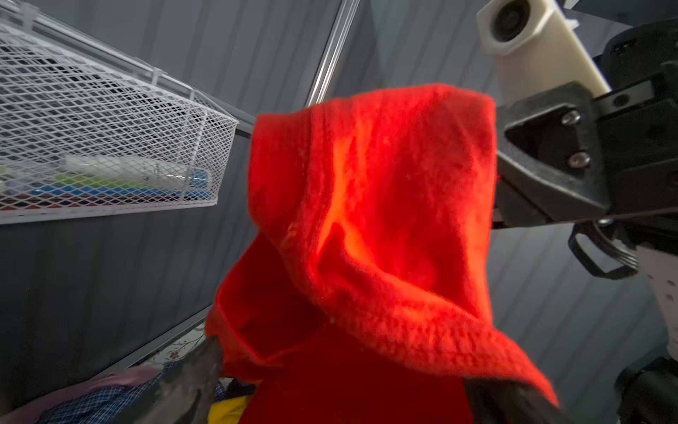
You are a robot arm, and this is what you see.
[request] Should the operator aim the camera further left or right to push the cloth at 135,376 out of the frame sooner?
(a) right
(b) left
[reply] a
[request] To get the cloth at 135,376 out of the picture by the longest sideways route, do I slide it right or left?
(a) right
(b) left
[reply] a
